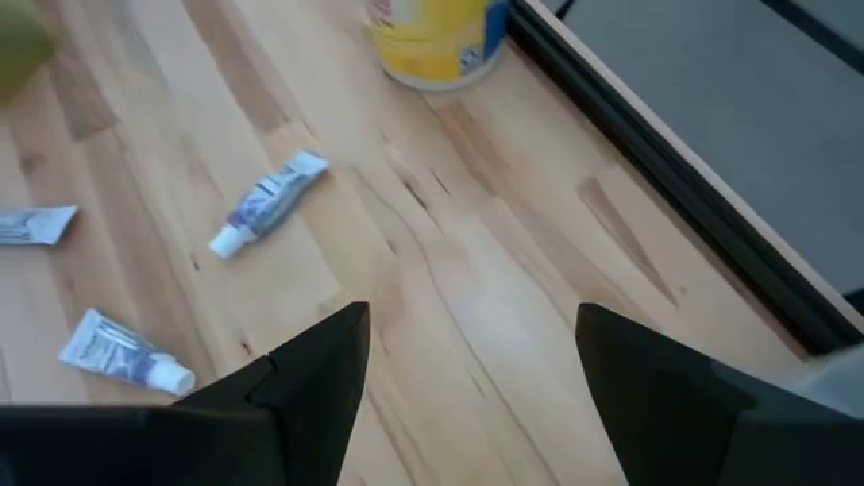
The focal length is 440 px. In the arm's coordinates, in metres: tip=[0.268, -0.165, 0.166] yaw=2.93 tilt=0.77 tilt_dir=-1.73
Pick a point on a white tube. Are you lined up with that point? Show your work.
White tube: pixel (34, 224)
Spot straight below the gripper: (463, 387)
Error right in the picture: about -0.311 m
Error up in the picture: about 0.112 m
Picture right, in the arm's axes = (cos(yaw), sin(yaw)) = (cos(2.93), sin(2.93)) = (-0.978, 0.210)
Picture up, in the arm's axes = (-sin(yaw), cos(yaw)) = (-0.210, -0.978)
Move = error right * picture right + error up * picture up = -0.311 * (-0.978, 0.210) + 0.112 * (-0.210, -0.978) = (0.281, -0.175) m
New position = tip + move = (0.268, -0.165) + (0.281, -0.175) = (0.549, -0.340) m
Length of the move = sqrt(0.281^2 + (-0.175)^2) = 0.331 m
Lined up (within 0.02 m)? 0.331 >= 0.02, so no
